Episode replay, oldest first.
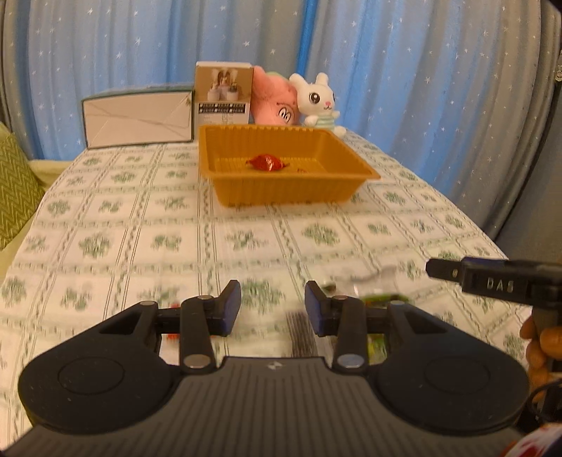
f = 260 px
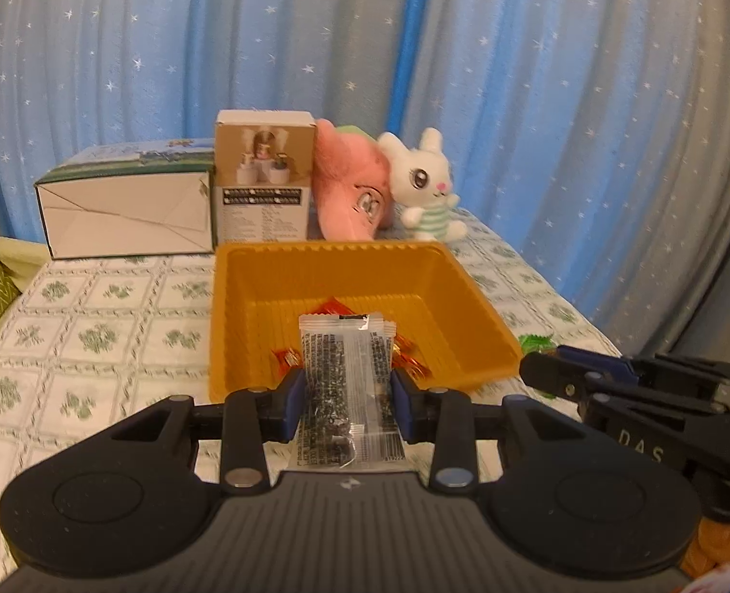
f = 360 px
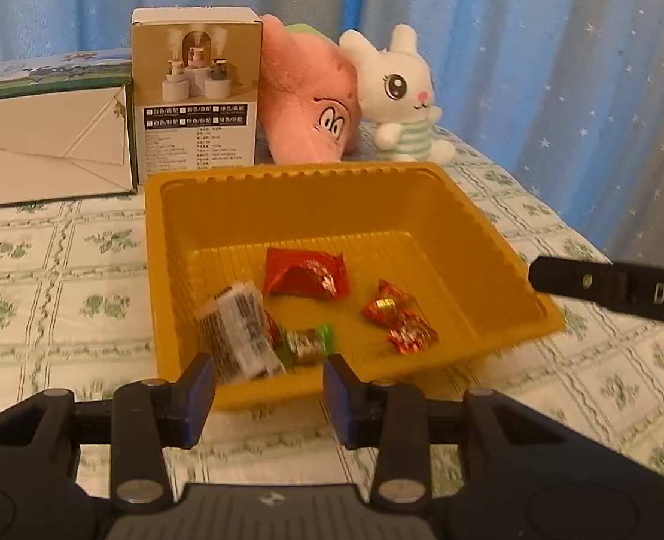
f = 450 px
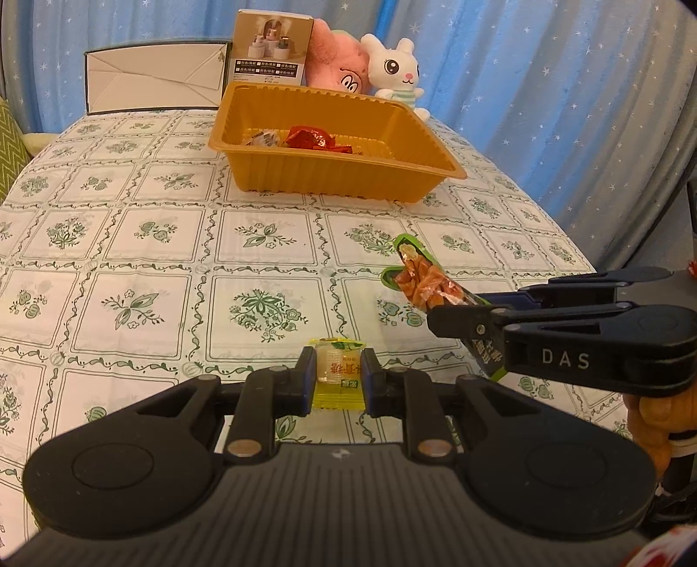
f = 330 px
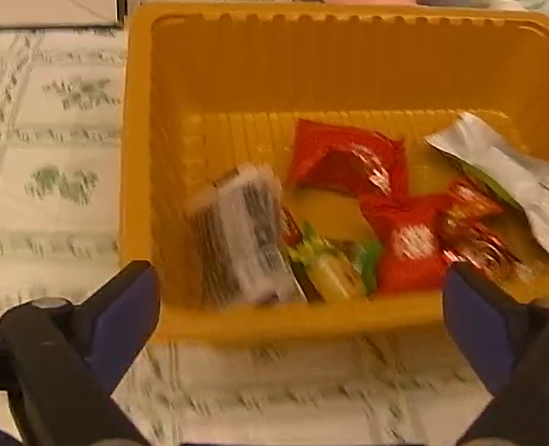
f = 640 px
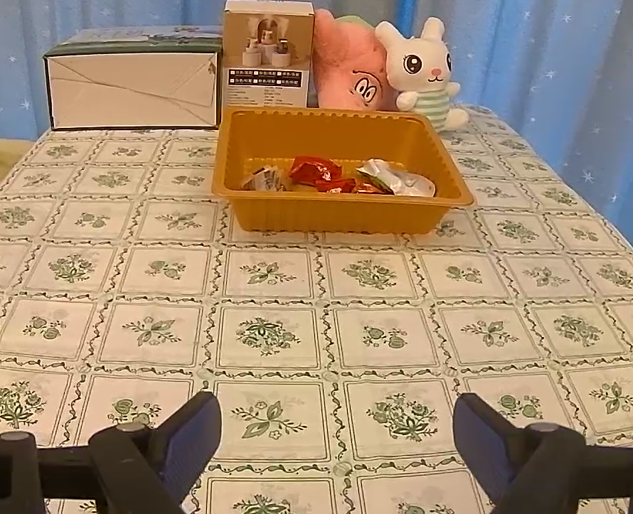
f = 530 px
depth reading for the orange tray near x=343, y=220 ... 56.8 centimeters
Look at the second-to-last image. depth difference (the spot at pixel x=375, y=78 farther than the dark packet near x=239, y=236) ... 10.6 centimeters
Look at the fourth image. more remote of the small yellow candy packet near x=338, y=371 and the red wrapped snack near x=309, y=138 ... the red wrapped snack
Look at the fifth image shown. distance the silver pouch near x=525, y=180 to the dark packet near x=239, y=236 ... 16.5 centimeters
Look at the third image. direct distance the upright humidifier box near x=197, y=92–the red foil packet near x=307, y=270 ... 23.1 centimeters
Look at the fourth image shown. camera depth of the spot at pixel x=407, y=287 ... 20.5 centimeters
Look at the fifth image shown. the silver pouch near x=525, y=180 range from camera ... 33.4 centimeters
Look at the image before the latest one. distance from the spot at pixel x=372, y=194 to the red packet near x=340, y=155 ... 2.6 centimeters
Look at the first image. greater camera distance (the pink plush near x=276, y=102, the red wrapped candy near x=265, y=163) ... the pink plush
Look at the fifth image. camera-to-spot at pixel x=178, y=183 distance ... 32.0 centimeters
